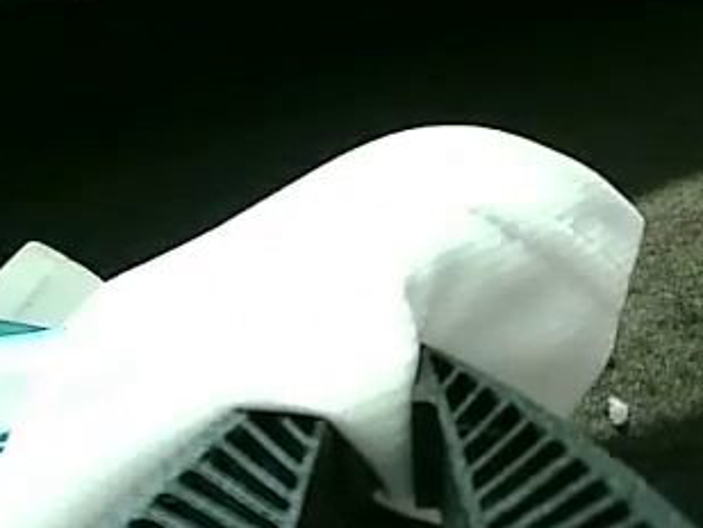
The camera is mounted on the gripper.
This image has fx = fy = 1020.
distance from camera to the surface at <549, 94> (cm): 42.5
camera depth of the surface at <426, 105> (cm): 43.4
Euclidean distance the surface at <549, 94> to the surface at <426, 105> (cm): 5.3
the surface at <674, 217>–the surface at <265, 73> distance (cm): 19.0
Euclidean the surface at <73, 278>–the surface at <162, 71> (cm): 11.0
